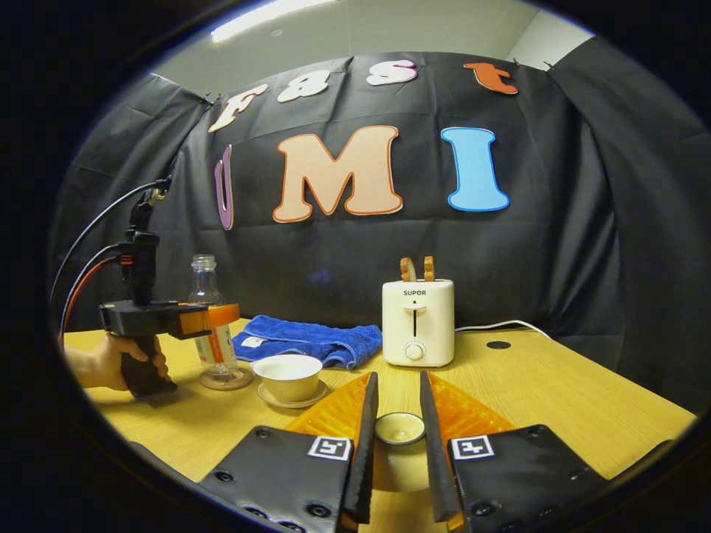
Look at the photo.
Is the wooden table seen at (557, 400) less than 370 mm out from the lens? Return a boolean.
true

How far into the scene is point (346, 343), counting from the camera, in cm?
About 41.3 cm from the camera.

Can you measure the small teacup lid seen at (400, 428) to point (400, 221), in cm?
roughly 56.8 cm

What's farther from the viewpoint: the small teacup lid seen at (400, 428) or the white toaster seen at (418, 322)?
The white toaster is further.

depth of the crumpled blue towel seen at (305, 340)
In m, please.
Looks like 0.451 m.

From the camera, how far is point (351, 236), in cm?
Looks like 64.0 cm.

